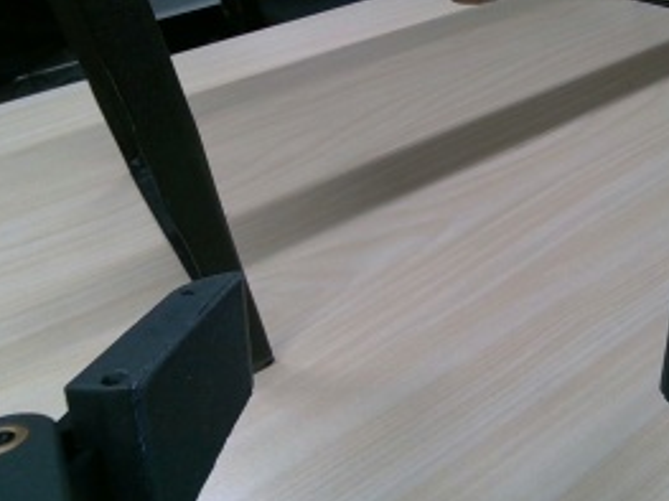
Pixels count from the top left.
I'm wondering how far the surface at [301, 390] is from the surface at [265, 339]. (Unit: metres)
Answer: 0.022 m
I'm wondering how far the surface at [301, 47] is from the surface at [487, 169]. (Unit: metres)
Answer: 0.235 m
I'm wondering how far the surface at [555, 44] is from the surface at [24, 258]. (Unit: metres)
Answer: 0.374 m
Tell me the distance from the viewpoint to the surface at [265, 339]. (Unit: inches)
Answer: 8.0 in
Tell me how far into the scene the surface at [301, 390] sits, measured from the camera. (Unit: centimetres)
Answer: 19.8 cm
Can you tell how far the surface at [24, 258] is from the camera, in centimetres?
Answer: 29.0 cm
